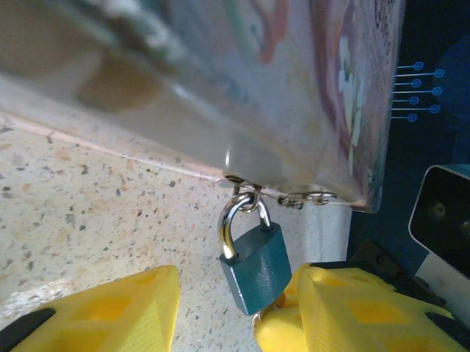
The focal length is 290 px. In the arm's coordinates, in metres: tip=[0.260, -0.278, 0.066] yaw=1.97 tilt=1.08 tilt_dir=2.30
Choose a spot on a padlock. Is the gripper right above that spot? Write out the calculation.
Padlock: pixel (253, 260)
Where the gripper would land: (233, 278)
Offset right in the image ≈ 0.006 m
Offset up in the image ≈ 0.005 m
Image right, in the arm's axes = (cos(yaw), sin(yaw)) = (cos(1.97), sin(1.97)) = (-0.389, 0.921)
Image up, in the arm's axes = (-sin(yaw), cos(yaw)) = (-0.921, -0.389)
Move = offset right · image right + offset up · image up = 0.006 · (-0.389, 0.921) + 0.005 · (-0.921, -0.389) = (-0.007, 0.004) m
Goal = tip + move = (0.260, -0.278) + (-0.007, 0.004) = (0.253, -0.274) m
Distance to move = √((-0.007)² + 0.004²) = 0.008 m
Lined up (within 0.02 m)? 0.008 < 0.02, so yes
